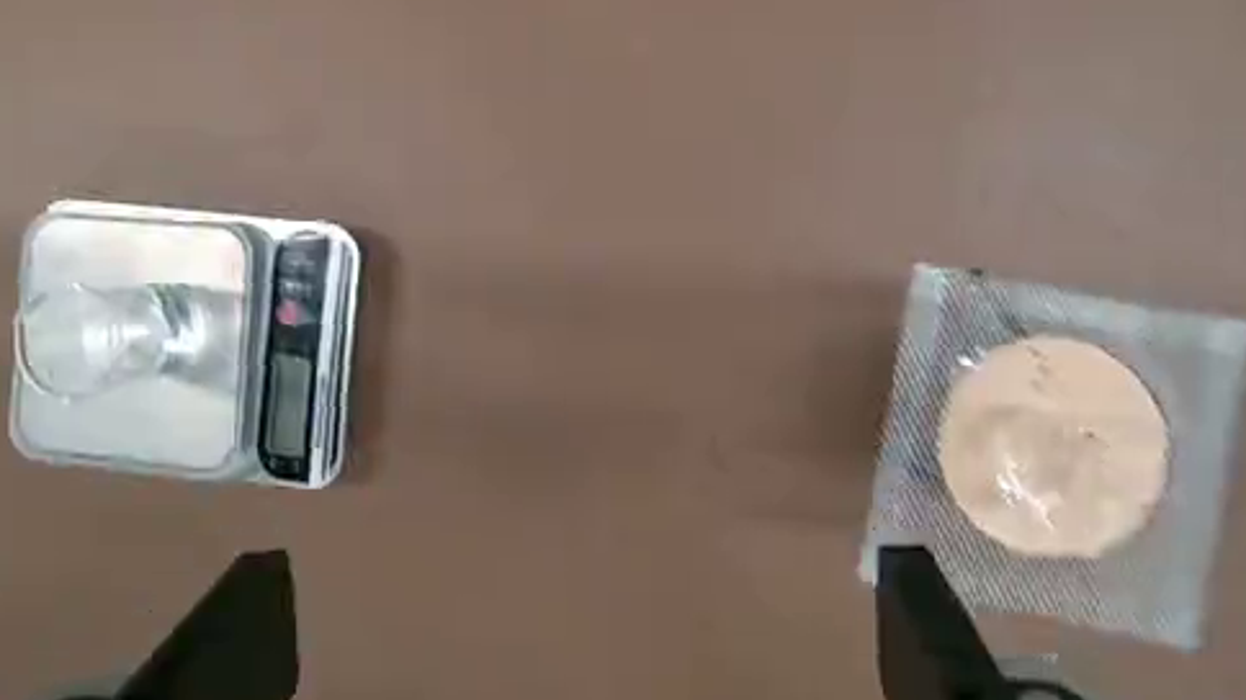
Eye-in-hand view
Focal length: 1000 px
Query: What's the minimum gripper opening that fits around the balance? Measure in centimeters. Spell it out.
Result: Twenty centimetres
